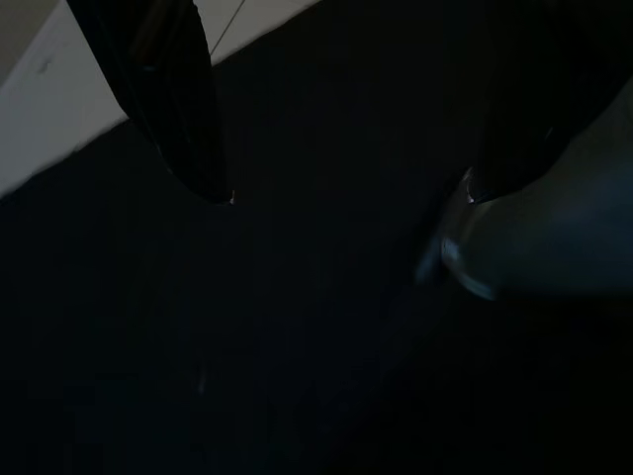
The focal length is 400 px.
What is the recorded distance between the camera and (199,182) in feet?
0.303

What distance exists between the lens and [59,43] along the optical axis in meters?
0.540

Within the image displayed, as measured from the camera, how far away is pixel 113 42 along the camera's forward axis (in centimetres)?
6.3

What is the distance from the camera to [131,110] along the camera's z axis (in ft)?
0.233

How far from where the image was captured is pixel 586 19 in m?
0.068

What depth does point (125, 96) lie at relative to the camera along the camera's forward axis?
6.9 cm

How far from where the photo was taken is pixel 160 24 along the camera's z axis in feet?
0.213
